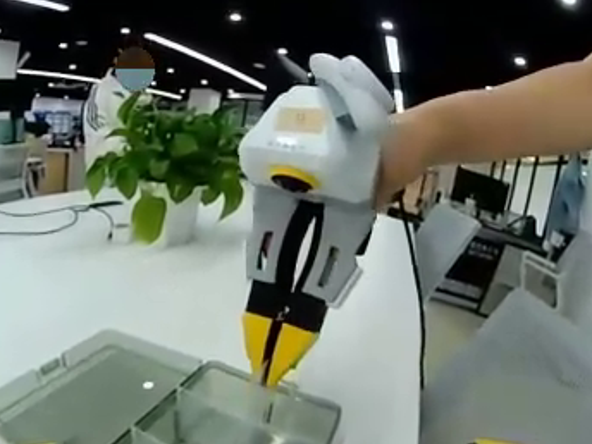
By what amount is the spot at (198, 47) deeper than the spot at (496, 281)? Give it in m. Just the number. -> 2.25
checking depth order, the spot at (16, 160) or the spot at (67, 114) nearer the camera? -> spot at (16, 160)
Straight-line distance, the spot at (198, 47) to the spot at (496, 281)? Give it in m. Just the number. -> 4.85
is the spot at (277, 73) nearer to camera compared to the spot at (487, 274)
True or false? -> True.
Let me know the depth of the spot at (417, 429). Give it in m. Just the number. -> 0.29
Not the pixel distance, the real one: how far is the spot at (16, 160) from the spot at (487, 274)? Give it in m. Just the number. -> 3.93
